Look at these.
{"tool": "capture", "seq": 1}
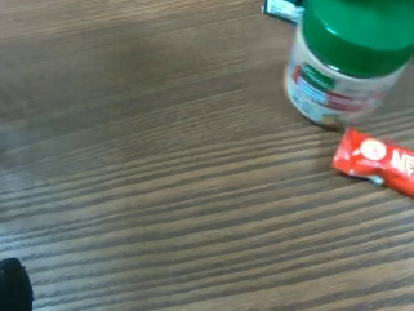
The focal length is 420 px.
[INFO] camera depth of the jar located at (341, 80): 0.220 meters.
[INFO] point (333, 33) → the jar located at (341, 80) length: 0.031 meters.
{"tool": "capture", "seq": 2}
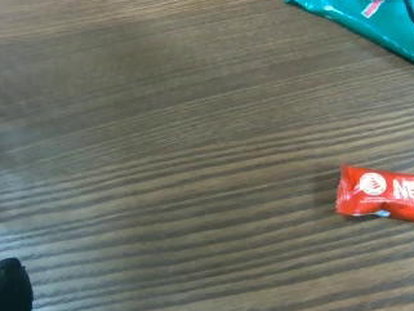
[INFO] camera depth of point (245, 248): 0.241 meters.
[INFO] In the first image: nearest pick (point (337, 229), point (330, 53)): Point (330, 53).
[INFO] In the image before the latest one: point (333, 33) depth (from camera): 0.198 meters.
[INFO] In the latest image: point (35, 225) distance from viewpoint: 0.256 meters.
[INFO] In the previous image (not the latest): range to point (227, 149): 0.269 meters.
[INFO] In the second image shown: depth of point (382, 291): 0.225 meters.
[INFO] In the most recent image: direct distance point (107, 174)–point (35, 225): 0.049 meters.
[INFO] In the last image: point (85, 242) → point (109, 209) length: 0.022 meters.
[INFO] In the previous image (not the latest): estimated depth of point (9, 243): 0.251 meters.
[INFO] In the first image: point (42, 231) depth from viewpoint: 0.253 meters.
